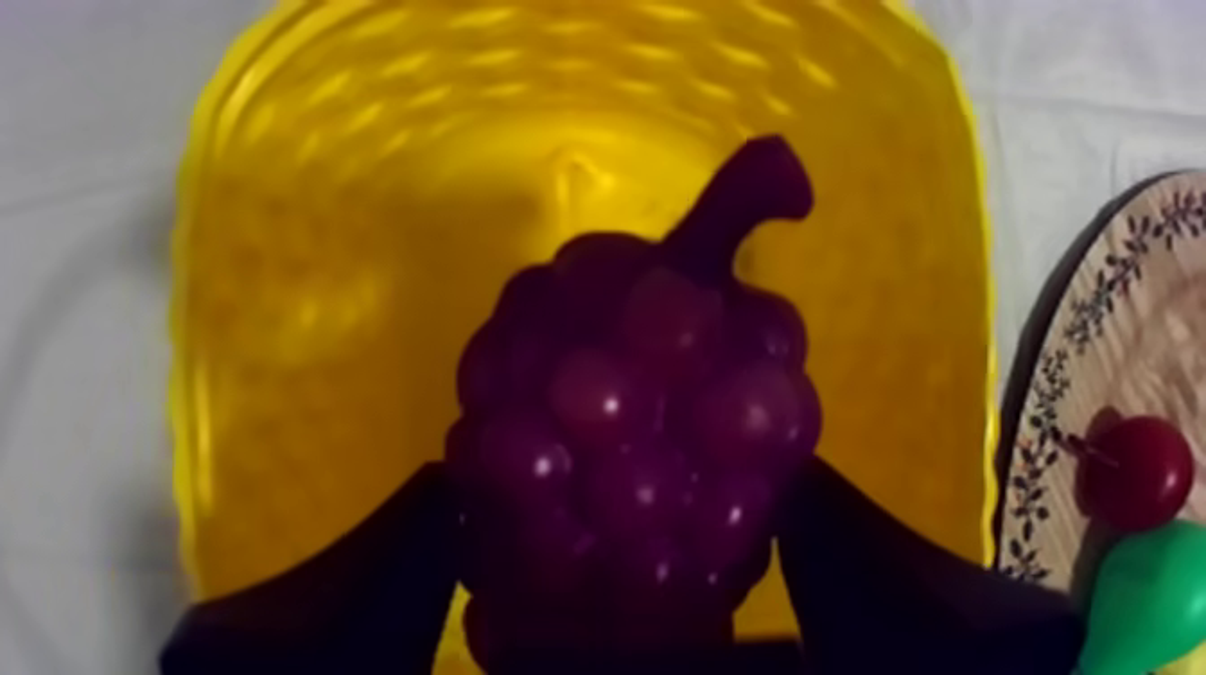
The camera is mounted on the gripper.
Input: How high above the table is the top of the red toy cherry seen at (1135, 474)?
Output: 4.7 centimetres
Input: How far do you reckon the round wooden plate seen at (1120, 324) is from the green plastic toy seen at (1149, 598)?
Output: 12.3 centimetres
